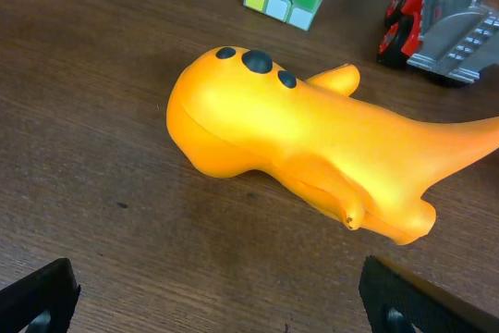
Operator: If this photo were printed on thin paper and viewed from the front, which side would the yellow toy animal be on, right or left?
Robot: right
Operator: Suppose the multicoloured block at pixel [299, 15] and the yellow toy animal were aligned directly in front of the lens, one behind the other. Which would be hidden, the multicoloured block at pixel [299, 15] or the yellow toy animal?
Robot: the multicoloured block
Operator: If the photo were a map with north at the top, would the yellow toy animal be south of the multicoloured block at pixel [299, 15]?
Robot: yes
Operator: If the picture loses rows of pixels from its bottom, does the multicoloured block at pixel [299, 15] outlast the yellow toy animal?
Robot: yes
